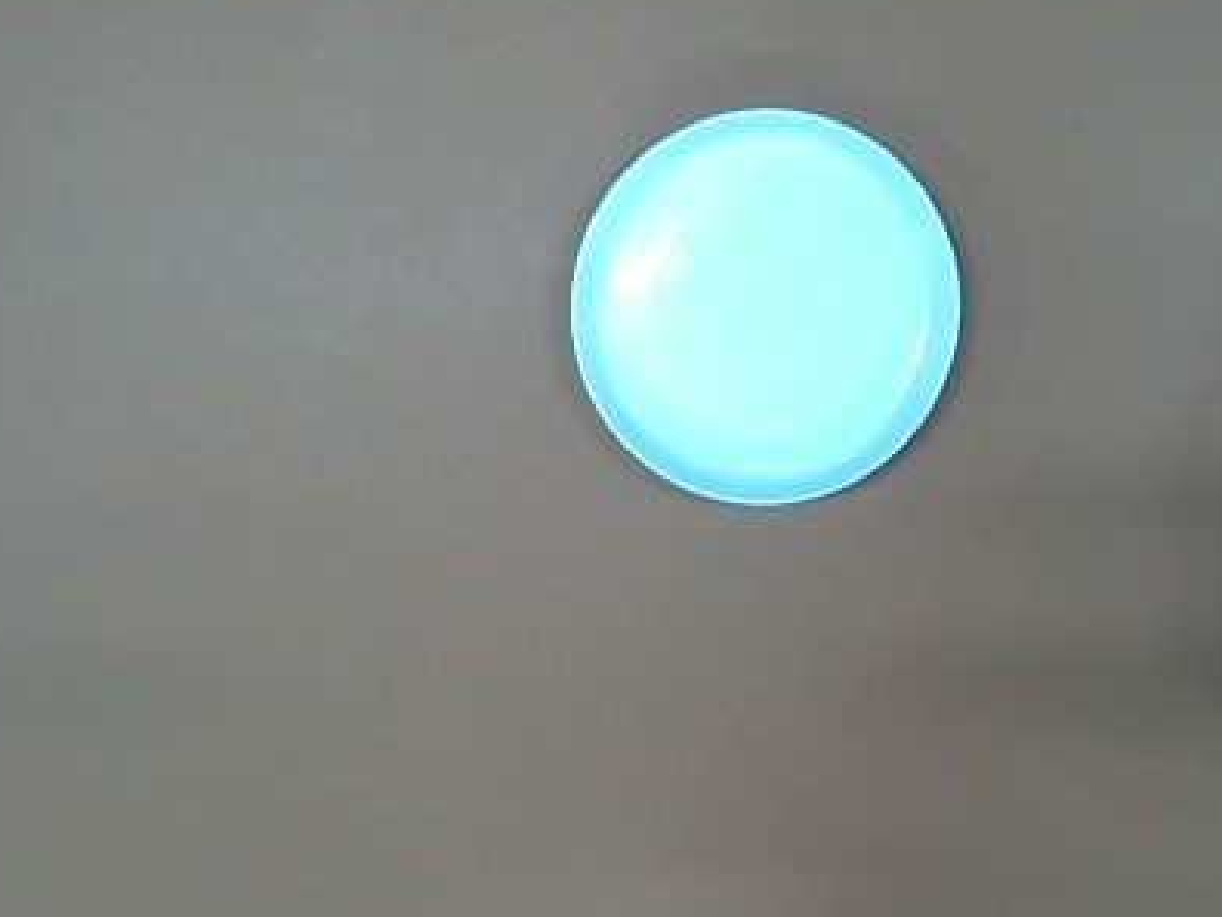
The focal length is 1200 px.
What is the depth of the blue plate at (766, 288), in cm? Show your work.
Real size ≈ 18.7 cm
Edges: (765, 109), (765, 504)
Size in the image = 504 - 109 = 395 px
Distance = focal length × real size / size in the image = 1200 × 18.7 / 395 = 56.8 cm
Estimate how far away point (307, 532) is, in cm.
62.9
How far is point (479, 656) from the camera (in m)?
0.634
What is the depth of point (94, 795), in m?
0.666
